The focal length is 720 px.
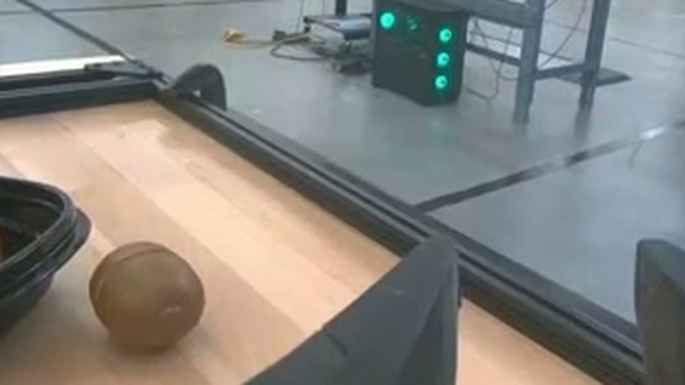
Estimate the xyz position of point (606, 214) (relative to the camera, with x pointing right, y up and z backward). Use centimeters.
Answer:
(93.3, -8.0, -243.2)

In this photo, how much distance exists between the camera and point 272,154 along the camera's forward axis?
651mm

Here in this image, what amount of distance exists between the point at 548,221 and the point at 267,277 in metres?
2.024

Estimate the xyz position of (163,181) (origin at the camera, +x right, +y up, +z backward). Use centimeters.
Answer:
(-14.2, 1.0, -62.2)

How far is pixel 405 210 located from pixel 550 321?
0.540 feet

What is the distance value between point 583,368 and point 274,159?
341 mm

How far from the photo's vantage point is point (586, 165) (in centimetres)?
283.6

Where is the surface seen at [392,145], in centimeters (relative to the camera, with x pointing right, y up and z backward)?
(21.2, 18.9, -289.4)

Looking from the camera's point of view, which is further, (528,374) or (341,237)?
(341,237)

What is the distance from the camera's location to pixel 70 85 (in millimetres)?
808

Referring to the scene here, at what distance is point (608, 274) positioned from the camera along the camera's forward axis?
2.067 m

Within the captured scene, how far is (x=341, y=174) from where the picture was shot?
61.4 centimetres

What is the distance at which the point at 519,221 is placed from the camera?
7.737 ft

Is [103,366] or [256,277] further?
[256,277]

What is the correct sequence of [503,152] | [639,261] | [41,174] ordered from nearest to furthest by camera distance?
[639,261], [41,174], [503,152]

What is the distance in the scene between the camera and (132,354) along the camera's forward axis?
40.9 cm

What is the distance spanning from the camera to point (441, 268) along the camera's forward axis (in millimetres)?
91

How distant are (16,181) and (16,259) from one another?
9.9 centimetres

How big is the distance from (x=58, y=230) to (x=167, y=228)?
0.123 metres

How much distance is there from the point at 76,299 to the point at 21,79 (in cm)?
44.0

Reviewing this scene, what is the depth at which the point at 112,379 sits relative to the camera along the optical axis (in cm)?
38.8

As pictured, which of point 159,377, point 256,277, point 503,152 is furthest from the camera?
point 503,152

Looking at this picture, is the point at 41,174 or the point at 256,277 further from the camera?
the point at 41,174
